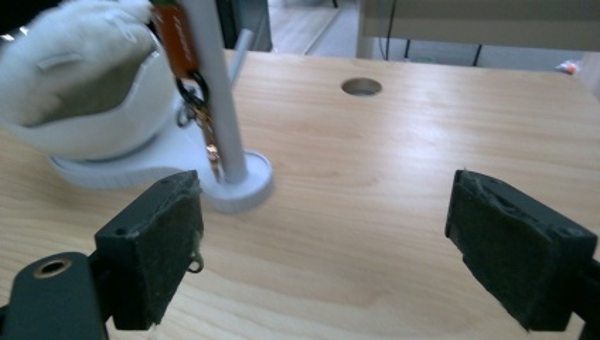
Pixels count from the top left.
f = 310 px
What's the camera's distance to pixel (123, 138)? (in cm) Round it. 25 centimetres
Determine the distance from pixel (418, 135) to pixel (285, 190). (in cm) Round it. 14 centimetres
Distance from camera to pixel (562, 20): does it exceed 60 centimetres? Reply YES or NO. YES
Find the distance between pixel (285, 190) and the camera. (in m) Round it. 0.25 metres
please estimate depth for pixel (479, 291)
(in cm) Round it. 18 centimetres
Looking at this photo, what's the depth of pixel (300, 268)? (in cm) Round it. 20 centimetres
